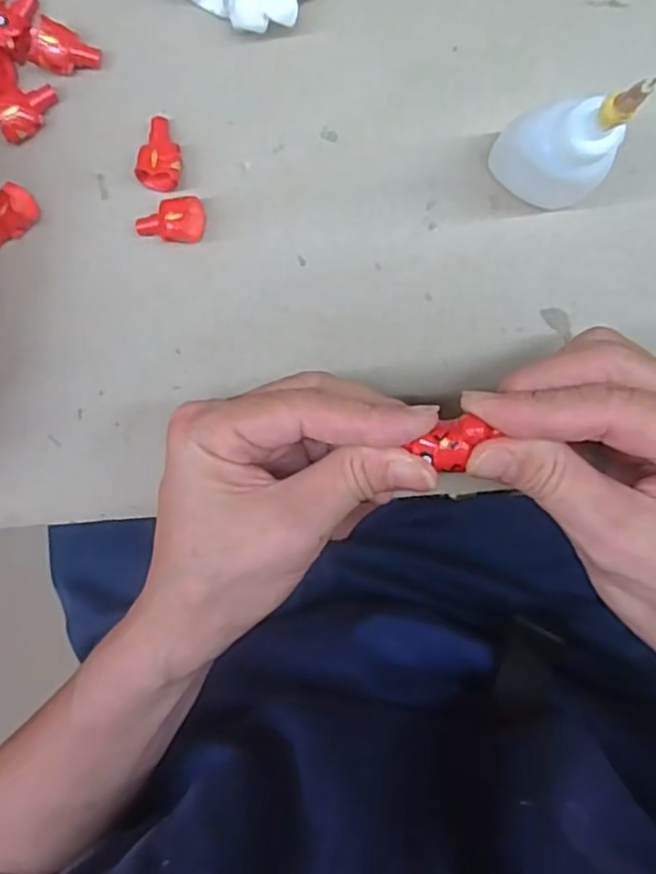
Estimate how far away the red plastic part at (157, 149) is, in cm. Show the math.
Opposite edges: (166, 117), (154, 191)
True size ≈ 2.9 cm
Apparent size = sqrt((166 - 154)^2 + (191 - 117)^2) = 75 px
Focal length ≈ 690 px
Depth = focal length * true size / apparent size = 690 * 2.9 / 75 = 26.7 cm
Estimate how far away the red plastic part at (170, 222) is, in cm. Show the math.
Opposite edges: (136, 221), (206, 221)
True size ≈ 2.7 cm
Apparent size = 206 - 136 = 70 px
Depth = focal length * true size / apparent size = 690 * 2.7 / 70 = 26.6 cm
